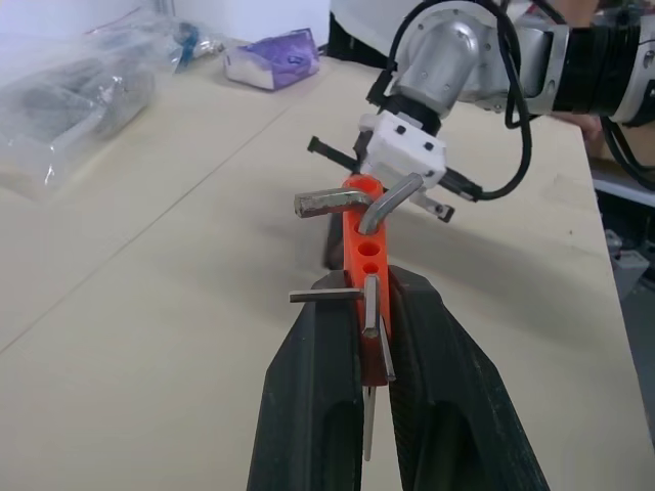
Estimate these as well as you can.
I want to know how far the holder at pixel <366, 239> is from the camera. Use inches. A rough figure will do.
The depth is 3 inches.
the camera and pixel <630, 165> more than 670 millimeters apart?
No.
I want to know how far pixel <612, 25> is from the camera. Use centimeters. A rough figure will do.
Close to 25 centimeters.
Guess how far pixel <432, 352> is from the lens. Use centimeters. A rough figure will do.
Pixel <432, 352> sits about 7 centimeters away.
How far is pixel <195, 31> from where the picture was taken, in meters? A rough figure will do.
0.66 meters.
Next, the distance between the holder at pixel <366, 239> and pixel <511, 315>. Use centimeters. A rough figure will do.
Just about 26 centimeters.
